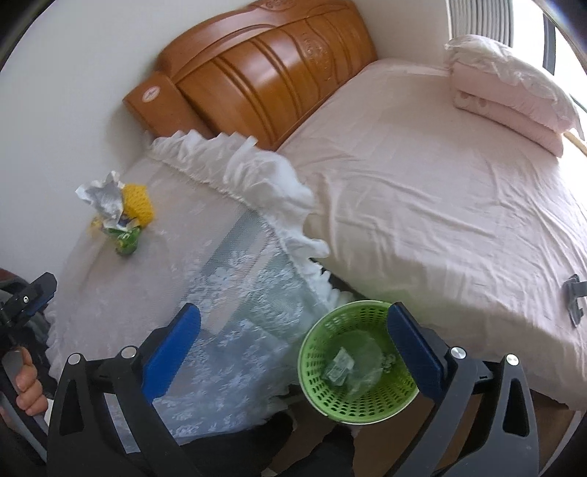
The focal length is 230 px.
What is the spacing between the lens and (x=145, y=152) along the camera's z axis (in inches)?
21.35

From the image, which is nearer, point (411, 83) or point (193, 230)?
point (193, 230)

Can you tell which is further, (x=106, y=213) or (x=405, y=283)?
(x=405, y=283)

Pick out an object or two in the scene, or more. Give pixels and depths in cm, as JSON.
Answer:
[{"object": "green basket", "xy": [358, 361], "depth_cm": 49.1}]

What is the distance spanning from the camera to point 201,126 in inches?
23.54

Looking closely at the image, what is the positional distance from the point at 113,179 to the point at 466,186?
840mm

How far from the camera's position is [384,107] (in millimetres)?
782

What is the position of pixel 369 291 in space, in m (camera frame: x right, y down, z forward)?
(0.191, 0.125, 0.530)

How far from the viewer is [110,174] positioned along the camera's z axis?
262mm

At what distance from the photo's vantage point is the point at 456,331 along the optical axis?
40.9 cm

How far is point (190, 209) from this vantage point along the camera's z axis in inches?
12.14

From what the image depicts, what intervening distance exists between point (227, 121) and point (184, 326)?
0.69 metres

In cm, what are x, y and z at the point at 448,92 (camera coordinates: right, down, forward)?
(77.8, -74.4, 74.2)

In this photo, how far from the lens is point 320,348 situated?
50.8 centimetres

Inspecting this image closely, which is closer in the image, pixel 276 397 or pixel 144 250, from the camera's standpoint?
pixel 144 250

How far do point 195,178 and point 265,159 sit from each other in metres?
0.13

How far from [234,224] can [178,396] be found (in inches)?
11.27

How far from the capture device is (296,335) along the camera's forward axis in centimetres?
43.5
